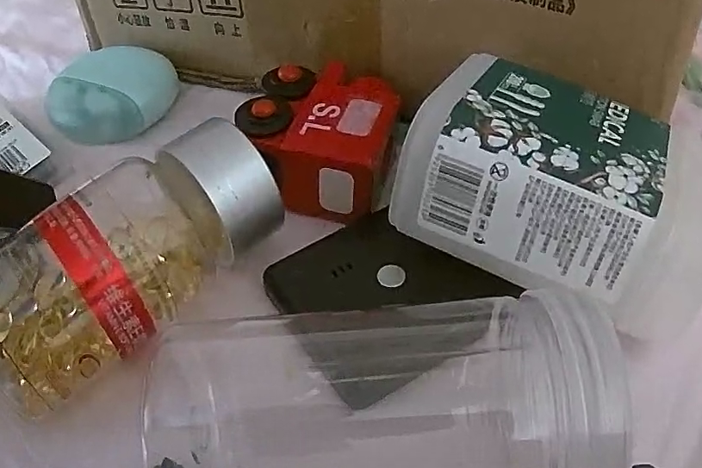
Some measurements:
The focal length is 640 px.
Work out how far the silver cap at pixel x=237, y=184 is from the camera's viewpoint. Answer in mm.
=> The silver cap at pixel x=237, y=184 sits 163 millimeters from the camera.
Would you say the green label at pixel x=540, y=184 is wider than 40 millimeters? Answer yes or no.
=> yes
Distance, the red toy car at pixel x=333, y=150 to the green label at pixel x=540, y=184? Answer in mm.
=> Taking depth into account, the red toy car at pixel x=333, y=150 and the green label at pixel x=540, y=184 are 66 millimeters apart.
